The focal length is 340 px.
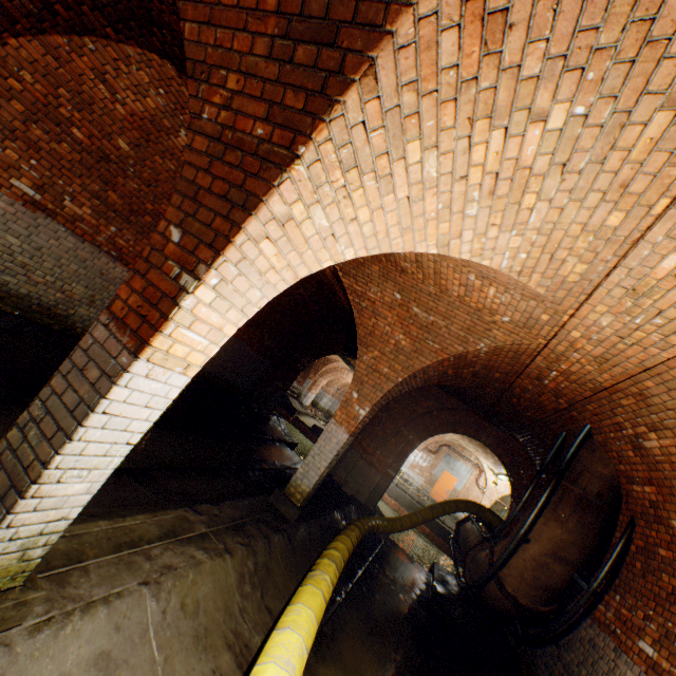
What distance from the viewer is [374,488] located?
1046 cm

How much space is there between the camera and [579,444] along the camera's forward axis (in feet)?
17.9

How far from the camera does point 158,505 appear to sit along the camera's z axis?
14.0 ft

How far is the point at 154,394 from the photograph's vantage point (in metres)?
2.12

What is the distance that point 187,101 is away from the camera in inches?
181

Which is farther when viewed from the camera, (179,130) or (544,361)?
(179,130)

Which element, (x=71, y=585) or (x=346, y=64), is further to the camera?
(x=71, y=585)

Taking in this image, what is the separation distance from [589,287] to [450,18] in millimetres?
2565

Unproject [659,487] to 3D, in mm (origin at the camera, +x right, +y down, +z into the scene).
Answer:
(4092, 1902, 4301)

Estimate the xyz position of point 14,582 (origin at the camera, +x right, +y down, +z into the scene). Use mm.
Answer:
(-1936, 1462, 2021)

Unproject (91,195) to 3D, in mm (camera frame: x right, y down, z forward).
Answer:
(-4033, -2323, 5527)

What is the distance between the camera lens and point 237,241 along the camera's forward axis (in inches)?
75.0

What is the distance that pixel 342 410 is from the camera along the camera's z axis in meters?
6.56

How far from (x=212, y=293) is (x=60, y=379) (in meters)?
1.03

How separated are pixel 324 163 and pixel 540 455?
31.1 feet

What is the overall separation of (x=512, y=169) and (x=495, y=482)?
74.5 feet

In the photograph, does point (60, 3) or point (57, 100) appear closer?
point (60, 3)

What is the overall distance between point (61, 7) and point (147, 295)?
14.1 ft

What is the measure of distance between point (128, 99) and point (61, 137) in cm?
114

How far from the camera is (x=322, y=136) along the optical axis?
5.56ft

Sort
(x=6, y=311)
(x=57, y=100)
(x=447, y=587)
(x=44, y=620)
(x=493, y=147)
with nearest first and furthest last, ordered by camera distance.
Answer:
(x=493, y=147)
(x=44, y=620)
(x=57, y=100)
(x=6, y=311)
(x=447, y=587)

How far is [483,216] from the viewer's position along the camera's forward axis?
2.48 meters

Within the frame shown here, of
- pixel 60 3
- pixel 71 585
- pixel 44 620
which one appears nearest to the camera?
pixel 44 620
